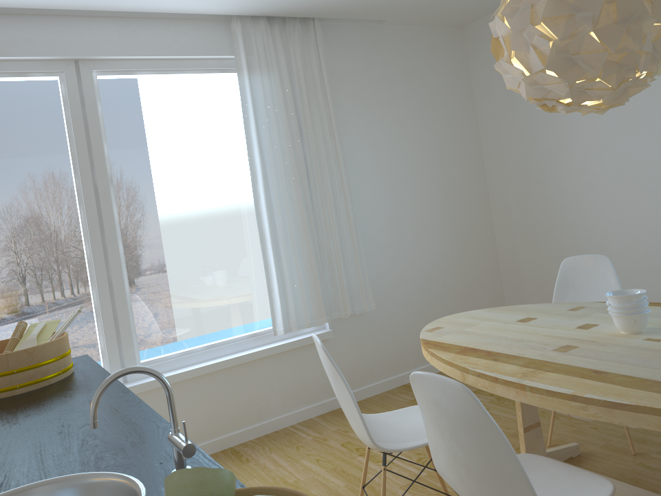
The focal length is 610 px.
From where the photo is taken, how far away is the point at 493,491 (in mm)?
1679

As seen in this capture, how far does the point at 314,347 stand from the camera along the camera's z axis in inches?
166

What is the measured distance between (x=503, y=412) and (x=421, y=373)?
7.41 feet

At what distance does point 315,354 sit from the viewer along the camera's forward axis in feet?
13.8

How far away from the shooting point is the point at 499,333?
2.70 m

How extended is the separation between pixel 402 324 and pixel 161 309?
5.81ft

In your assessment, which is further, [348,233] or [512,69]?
[348,233]

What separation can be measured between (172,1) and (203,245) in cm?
149

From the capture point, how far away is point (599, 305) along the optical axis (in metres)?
2.93

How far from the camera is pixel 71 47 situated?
11.3 feet

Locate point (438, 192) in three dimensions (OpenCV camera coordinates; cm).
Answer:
(86, -44, 480)

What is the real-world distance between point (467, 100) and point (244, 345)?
269 cm

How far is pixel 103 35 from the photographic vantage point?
353 cm

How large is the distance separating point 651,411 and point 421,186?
317cm

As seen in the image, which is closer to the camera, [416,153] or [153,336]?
[153,336]

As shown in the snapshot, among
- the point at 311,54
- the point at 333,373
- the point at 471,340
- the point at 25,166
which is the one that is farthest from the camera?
the point at 311,54

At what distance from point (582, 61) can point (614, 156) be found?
232 centimetres

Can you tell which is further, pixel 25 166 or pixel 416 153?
pixel 416 153

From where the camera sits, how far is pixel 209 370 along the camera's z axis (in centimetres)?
379

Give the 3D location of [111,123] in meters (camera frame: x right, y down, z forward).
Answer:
(-1.32, -0.75, 3.64)

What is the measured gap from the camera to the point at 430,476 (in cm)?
309

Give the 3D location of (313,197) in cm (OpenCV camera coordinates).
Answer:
(-12, -35, 413)

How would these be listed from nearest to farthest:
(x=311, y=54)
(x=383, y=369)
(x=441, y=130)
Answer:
(x=311, y=54), (x=383, y=369), (x=441, y=130)
